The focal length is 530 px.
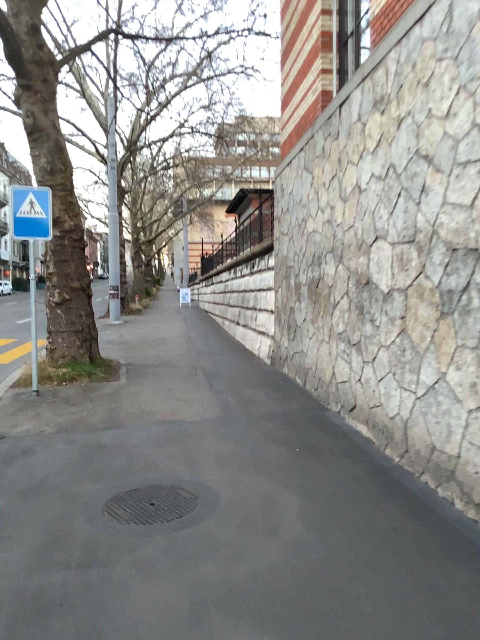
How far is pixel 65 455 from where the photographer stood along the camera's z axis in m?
4.78

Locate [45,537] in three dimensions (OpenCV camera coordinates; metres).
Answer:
(-1.22, 1.41, 3.31)

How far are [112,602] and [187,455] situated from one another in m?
2.16

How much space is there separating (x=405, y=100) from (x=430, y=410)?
252cm

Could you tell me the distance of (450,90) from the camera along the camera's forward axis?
142 inches

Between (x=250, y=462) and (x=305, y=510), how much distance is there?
3.30 ft

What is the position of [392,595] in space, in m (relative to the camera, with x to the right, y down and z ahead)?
(0.76, 1.39, 2.61)

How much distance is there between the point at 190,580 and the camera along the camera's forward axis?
2.80m

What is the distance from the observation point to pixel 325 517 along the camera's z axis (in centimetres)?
347

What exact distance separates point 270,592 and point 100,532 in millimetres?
1244

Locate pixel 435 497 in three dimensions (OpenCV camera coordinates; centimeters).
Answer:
(137, 129, 369)

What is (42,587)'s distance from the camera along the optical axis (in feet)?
9.09

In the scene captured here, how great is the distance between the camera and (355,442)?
498 centimetres

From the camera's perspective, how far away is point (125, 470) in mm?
4414

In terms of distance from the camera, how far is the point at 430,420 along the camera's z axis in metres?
4.00

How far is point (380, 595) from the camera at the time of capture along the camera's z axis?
2.62m
